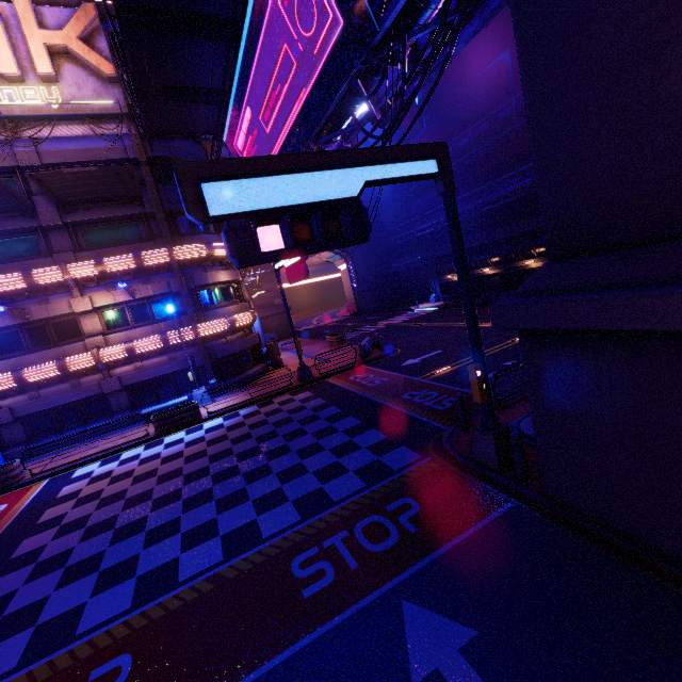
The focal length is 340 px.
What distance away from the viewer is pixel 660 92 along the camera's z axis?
3973 millimetres

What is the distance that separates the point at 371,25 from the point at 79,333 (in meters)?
20.4

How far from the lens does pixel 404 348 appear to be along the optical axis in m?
23.0

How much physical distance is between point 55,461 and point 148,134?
1796cm

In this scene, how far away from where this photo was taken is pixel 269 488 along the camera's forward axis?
9.81 meters

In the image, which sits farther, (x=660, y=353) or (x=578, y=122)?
(x=578, y=122)

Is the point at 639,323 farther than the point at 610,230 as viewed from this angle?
No

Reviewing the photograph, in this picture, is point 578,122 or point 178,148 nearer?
point 578,122

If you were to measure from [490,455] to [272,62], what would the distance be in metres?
14.8

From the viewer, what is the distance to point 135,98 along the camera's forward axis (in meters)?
12.4

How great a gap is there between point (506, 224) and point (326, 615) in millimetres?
34473

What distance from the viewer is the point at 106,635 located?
623cm

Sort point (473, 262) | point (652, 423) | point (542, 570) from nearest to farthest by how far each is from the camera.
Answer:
point (652, 423) → point (542, 570) → point (473, 262)

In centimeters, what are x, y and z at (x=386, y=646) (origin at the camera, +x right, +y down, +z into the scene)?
(65, 437, 488)

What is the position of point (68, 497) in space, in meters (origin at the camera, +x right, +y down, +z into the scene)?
(-10.10, 5.79, 12.65)

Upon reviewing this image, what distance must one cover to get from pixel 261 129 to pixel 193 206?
13.3m

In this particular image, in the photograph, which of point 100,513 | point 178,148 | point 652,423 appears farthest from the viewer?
point 178,148

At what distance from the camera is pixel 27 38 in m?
16.1

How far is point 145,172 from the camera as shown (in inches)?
773

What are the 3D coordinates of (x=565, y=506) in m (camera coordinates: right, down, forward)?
(4.13, 3.05, 6.28)

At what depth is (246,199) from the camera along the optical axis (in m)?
5.55

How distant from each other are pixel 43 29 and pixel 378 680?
2705cm

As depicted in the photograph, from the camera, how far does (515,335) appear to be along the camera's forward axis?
770 inches
